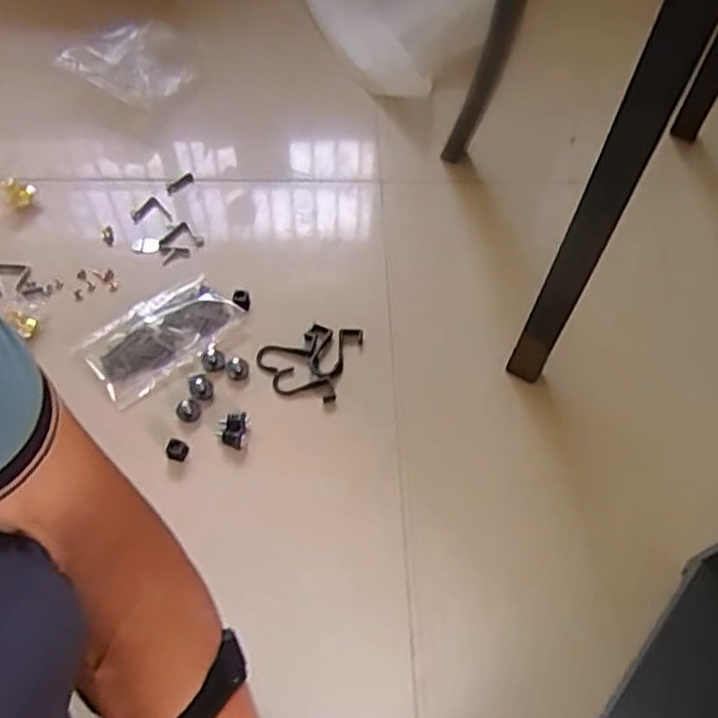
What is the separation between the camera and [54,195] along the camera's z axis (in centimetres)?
72.6

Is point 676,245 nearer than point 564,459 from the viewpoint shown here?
No

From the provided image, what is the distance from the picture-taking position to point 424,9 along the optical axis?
0.925m

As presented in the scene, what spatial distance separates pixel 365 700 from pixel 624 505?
12.87 inches

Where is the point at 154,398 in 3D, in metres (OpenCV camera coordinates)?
(-0.181, 0.035, 0.606)

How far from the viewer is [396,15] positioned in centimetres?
87.4

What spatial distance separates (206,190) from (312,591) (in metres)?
0.427

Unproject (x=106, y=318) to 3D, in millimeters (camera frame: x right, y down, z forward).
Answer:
(-243, -38, 659)

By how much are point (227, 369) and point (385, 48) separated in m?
0.472

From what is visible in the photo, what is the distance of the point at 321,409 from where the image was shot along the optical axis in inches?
23.95

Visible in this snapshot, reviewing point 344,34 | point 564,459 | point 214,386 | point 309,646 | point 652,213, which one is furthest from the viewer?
point 344,34

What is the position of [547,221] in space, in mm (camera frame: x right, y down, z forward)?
(207, -151, 752)

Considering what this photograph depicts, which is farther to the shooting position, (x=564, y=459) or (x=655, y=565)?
(x=564, y=459)

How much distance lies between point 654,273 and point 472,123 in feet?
0.879

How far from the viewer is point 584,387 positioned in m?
0.744

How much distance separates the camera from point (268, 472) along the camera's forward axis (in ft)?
1.905

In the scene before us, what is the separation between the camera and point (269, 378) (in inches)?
24.52

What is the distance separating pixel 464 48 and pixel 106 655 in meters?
0.795

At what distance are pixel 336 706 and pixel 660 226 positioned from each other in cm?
61.8

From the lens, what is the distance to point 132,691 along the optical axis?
33.0 cm

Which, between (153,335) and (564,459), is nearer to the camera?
(153,335)

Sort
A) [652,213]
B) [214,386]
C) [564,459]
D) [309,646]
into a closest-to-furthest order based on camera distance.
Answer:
[309,646] → [214,386] → [564,459] → [652,213]

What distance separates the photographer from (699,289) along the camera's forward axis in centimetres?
76.8
